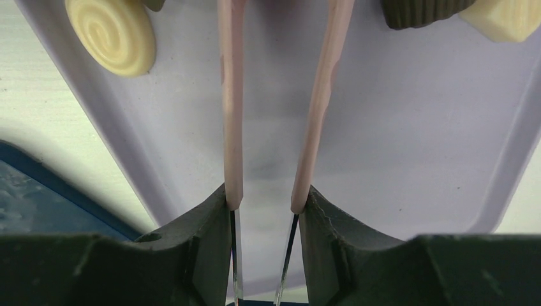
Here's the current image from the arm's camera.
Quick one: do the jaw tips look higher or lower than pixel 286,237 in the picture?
Higher
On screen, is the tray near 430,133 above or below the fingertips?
Above
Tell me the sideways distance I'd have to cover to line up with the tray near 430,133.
Right: 94 millimeters
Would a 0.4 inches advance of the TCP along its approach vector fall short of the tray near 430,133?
Yep
